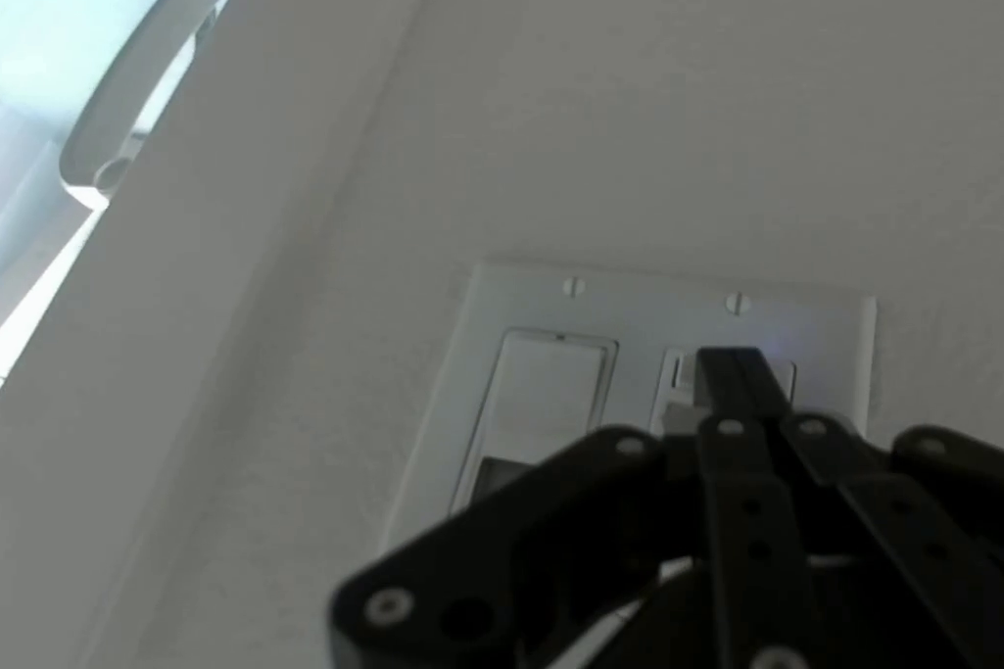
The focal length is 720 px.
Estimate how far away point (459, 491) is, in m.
0.185
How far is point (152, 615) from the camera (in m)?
0.191
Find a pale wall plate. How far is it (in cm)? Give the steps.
Pixel: (640, 302)
Edges: (427, 409), (867, 295)
Span in the image = √((867 - 427)² + (409 - 295)²) = 455 px
Physical span ≈ 12.2 cm
Depth = focal length · physical span / span in the image = 720 · 12.2 / 455 = 19.3 cm
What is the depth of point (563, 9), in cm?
26.5
